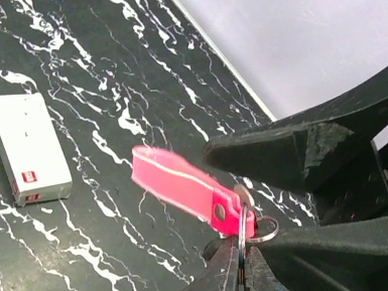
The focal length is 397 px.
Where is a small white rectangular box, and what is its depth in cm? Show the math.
Pixel: (29, 148)
Endpoints: (12, 95), (47, 200)
Apparent size = √((47 − 12)² + (200 − 95)²) = 111 px
True size ≈ 11.9 cm
Distance = focal length × true size ÷ apparent size = 397 × 11.9 ÷ 111 = 42.6 cm
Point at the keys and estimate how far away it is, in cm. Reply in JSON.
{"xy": [247, 229], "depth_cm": 16.1}
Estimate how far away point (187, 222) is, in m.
0.523
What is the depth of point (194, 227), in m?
0.525
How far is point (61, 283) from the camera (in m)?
0.408
